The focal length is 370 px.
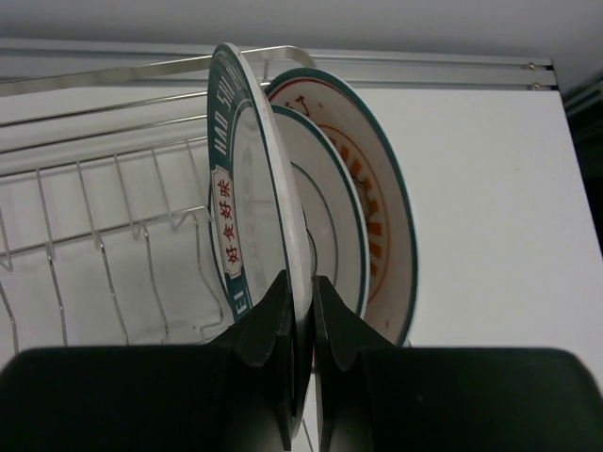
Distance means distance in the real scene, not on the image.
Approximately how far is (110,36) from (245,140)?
284 mm

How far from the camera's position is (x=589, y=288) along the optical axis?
1.418ft

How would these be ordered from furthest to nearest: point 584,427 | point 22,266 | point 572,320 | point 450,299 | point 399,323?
point 572,320 > point 450,299 > point 22,266 > point 399,323 > point 584,427

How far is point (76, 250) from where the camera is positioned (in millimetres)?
312

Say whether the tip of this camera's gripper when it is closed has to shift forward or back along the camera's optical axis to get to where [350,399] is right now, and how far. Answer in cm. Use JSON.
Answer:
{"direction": "back", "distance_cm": 10.1}

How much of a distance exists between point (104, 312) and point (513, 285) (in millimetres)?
409

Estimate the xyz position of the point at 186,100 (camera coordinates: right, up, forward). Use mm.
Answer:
(-120, 128, 362)

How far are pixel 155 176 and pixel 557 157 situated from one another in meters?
0.471

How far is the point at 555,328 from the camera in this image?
0.409 metres

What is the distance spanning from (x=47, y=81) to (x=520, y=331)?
1.740ft

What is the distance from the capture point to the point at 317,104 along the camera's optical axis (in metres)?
0.204

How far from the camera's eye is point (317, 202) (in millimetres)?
211

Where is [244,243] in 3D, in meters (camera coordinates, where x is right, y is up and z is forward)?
(-0.038, -0.008, 0.218)

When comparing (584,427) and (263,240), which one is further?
(263,240)

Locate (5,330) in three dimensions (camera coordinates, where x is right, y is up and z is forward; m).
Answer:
(-0.239, -0.079, 0.289)

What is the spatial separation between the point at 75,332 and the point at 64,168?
14.3 centimetres

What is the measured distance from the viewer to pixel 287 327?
94 millimetres

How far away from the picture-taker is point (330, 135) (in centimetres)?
20.6

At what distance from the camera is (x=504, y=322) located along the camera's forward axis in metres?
0.395

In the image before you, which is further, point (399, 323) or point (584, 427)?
point (399, 323)

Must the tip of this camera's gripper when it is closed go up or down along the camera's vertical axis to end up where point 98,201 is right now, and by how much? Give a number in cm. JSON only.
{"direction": "up", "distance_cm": 4.8}

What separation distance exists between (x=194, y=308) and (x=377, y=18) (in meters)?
0.346

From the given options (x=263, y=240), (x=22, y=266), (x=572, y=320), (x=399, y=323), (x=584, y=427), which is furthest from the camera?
(x=572, y=320)

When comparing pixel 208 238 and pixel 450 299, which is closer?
pixel 208 238

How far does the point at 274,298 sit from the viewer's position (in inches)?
4.45

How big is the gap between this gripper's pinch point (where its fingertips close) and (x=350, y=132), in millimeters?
84

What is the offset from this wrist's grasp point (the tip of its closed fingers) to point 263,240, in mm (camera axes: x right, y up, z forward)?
(-21, 16, 50)
